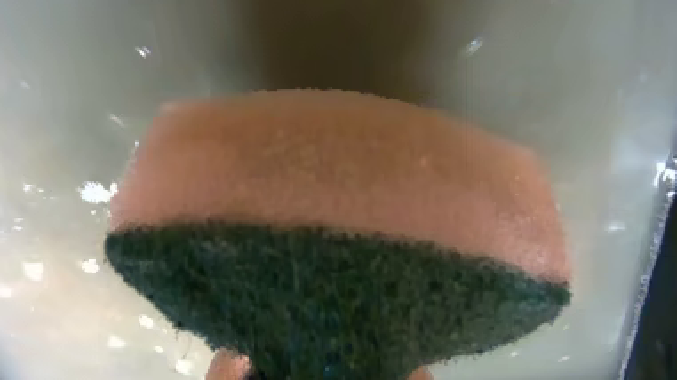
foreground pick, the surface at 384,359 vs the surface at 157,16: The surface at 384,359.
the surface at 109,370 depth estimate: 6.3 inches.
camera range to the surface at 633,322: 5.9 inches.
